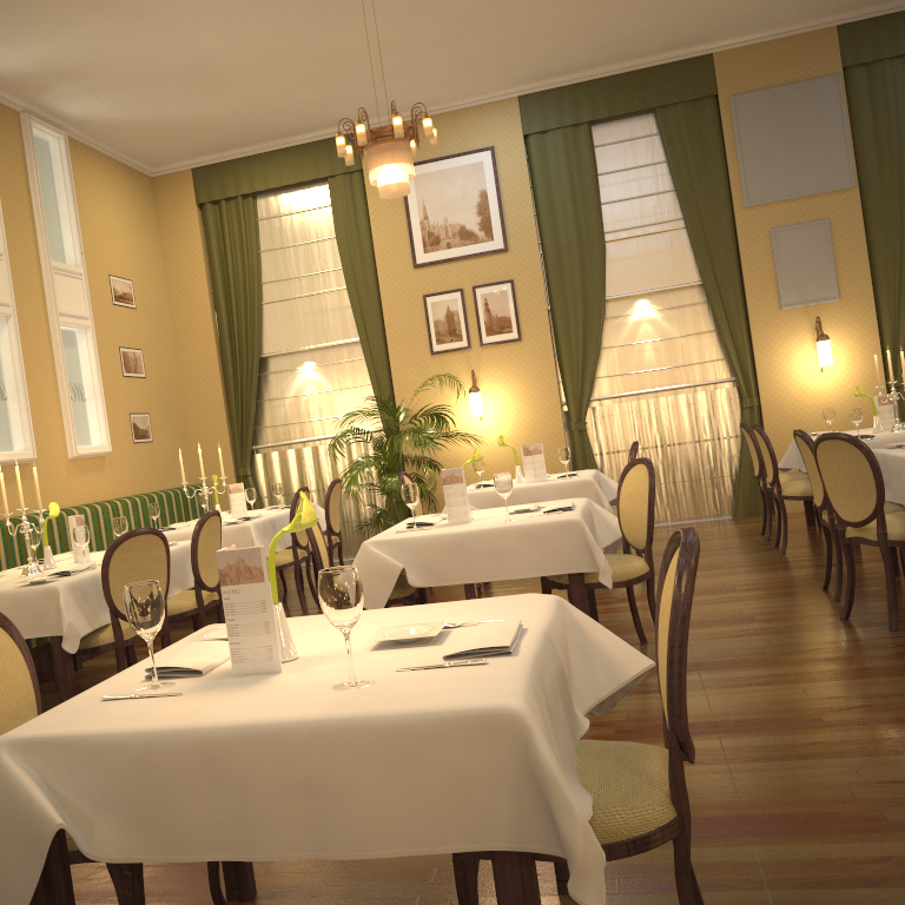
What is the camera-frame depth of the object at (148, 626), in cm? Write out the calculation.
Edge pixels: (142, 581), (155, 690)
Real size across the view ≈ 24.0 cm
Size in the image = √((155 − 142)² + (690 − 581)²) = 110 px
Focal length ≈ 1050 px
Depth = focal length × real size / size in the image = 1050 × 24.0 / 110 = 229.1 cm
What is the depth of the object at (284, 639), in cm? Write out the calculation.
Edge pixels: (307, 496), (281, 659)
Real size across the view ≈ 37.7 cm
Size in the image = √((307 − 281)² + (659 − 496)²) = 165 px
Depth = focal length × real size / size in the image = 1050 × 37.7 / 165 = 239.9 cm
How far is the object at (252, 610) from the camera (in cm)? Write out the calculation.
Edge pixels: (239, 548), (258, 674)
Real size across the view ≈ 28.0 cm
Size in the image = √((258 − 239)² + (674 − 548)²) = 127 px
Depth = focal length × real size / size in the image = 1050 × 28.0 / 127 = 231.5 cm
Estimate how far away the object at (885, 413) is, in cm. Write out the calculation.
Edge pixels: (883, 391), (888, 432)
Real size across the view ≈ 30.6 cm
Size in the image = √((888 − 883)² + (432 − 391)²) = 41 px
Depth = focal length × real size / size in the image = 1050 × 30.6 / 41 = 783.7 cm
